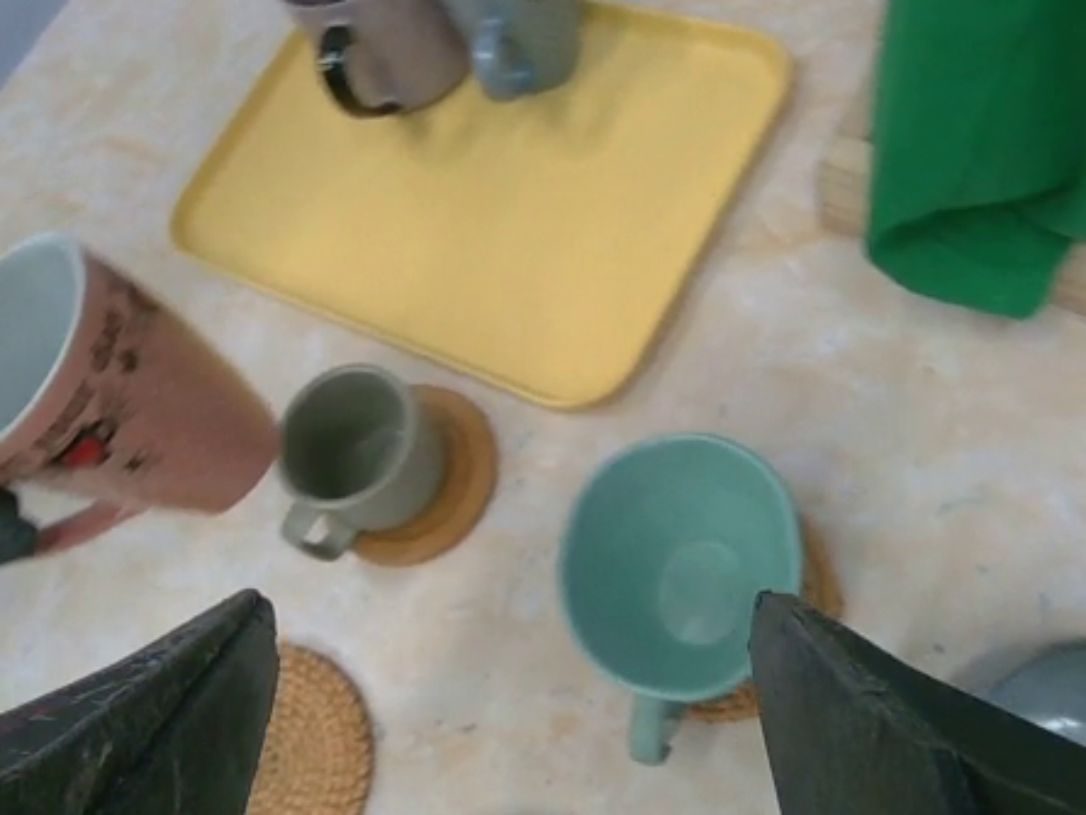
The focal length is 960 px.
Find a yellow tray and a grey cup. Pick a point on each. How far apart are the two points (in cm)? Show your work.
Yellow tray: at (517, 239), depth ~ 48.5 cm
Grey cup: at (359, 439), depth ~ 44.6 cm
Gap in the image plane ~ 12.6 cm
Depth gap = 48.5 - 44.6 = 3.9 cm
Straight-line distance = sqrt(gap in the image plane**2 + depth gap**2) = sqrt(12.6**2 + 3.9**2) = 13.2 cm
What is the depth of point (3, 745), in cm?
8.4
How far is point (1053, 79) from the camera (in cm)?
26.1
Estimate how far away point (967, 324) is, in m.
0.402
